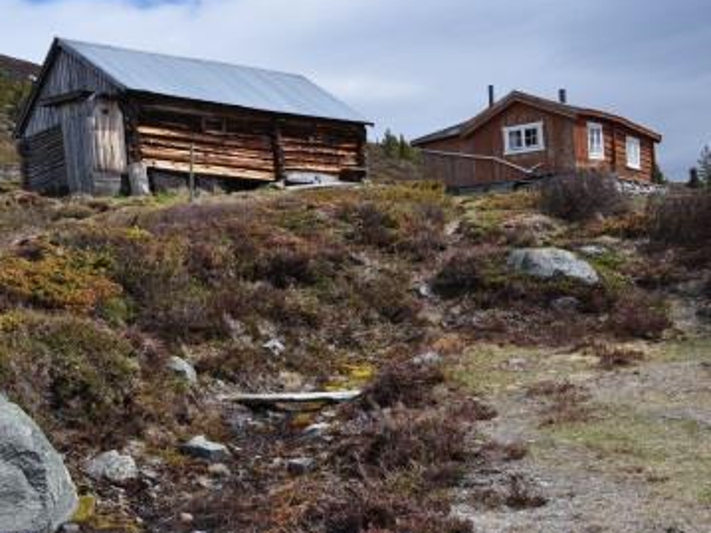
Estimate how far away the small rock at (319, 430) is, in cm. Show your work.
Edge pixels: (302, 430), (332, 429)
Physical span: about 34.3 cm
Apparent span = sqrt((332 - 302)^2 + (430 - 429)^2) = 30 px
Focal length: about 950 px
Depth = focal length * physical span / apparent span = 950 * 34.3 / 30 = 1086.2 cm
